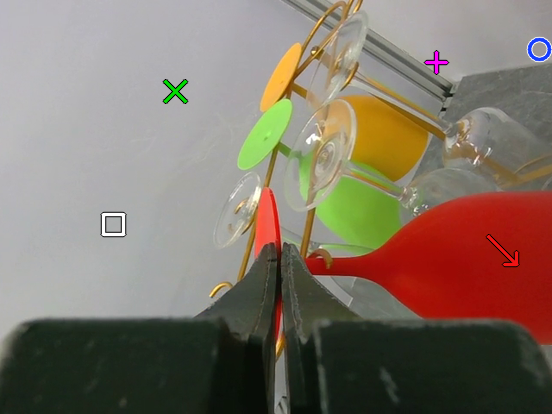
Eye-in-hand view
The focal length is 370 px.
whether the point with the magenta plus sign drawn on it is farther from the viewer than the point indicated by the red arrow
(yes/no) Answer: Yes
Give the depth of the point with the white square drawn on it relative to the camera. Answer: 64.4 cm
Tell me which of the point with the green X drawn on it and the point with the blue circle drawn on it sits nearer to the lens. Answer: The point with the blue circle drawn on it
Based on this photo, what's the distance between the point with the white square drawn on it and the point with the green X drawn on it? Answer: 25.0 cm
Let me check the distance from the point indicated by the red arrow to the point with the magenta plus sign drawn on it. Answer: 61.0 cm
